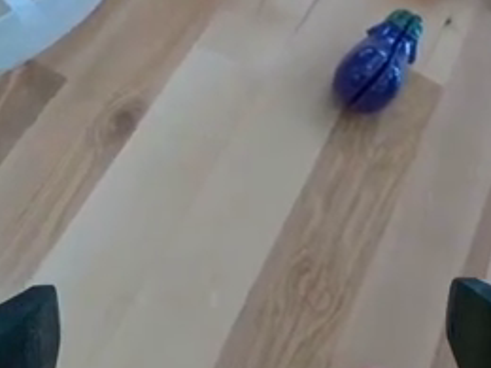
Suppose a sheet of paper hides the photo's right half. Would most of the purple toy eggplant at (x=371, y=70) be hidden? yes
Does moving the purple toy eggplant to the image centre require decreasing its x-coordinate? yes
